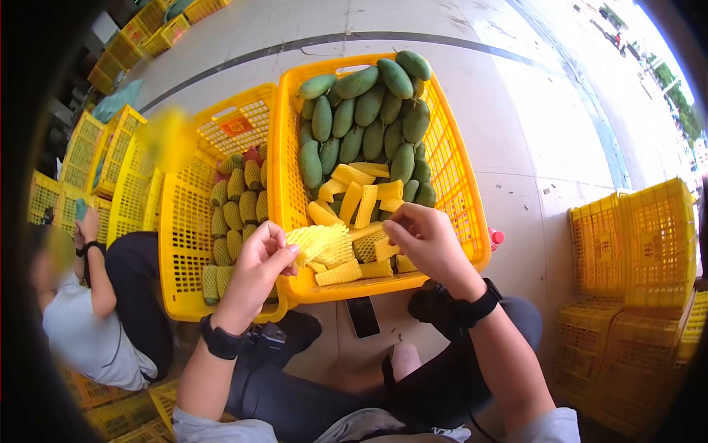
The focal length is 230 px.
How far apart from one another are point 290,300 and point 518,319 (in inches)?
15.24

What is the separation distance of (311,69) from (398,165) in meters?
0.372

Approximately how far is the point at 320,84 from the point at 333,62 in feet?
0.307

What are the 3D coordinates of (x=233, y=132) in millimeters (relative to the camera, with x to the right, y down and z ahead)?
(-474, -324, 620)

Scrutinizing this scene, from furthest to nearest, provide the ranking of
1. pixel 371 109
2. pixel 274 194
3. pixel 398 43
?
pixel 398 43, pixel 371 109, pixel 274 194

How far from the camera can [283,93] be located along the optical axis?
18.76 inches

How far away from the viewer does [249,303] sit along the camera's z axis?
0.193m

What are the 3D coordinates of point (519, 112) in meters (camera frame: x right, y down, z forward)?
(0.660, -0.514, 0.763)

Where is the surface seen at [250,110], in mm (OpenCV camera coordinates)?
(-364, -352, 546)

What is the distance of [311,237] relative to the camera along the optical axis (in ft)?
0.838

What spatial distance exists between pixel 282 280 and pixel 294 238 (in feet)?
0.601

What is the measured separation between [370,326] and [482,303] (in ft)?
1.738

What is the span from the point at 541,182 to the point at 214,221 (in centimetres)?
127.1

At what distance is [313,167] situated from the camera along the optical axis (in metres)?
0.589

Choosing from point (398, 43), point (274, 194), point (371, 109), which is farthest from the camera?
point (398, 43)

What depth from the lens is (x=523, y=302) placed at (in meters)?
0.272

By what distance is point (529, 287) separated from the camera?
67.6 cm

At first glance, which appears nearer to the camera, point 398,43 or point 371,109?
point 371,109

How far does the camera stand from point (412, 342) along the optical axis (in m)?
0.648

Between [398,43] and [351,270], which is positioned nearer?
[351,270]

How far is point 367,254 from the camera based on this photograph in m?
0.588

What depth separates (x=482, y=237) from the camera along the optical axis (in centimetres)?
41.1

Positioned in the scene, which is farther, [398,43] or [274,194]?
[398,43]
